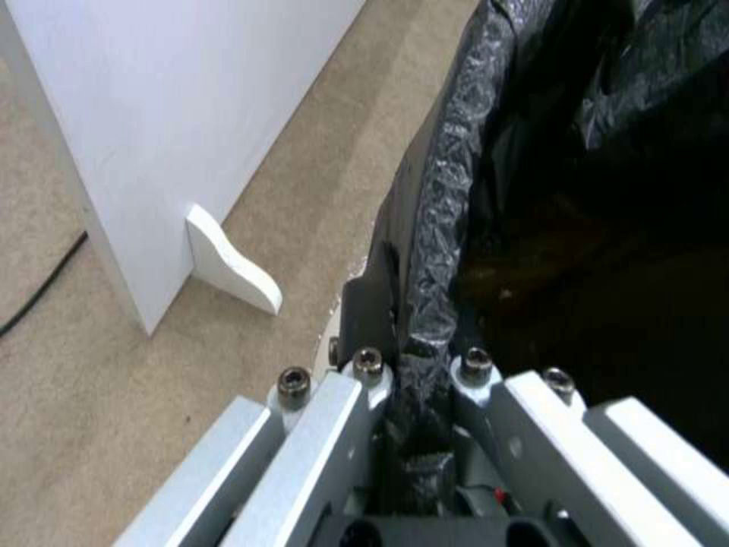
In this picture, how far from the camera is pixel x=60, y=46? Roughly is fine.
28 centimetres
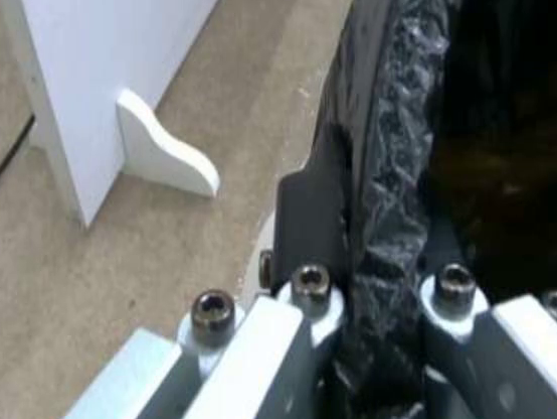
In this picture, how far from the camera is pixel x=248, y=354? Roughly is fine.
8 centimetres
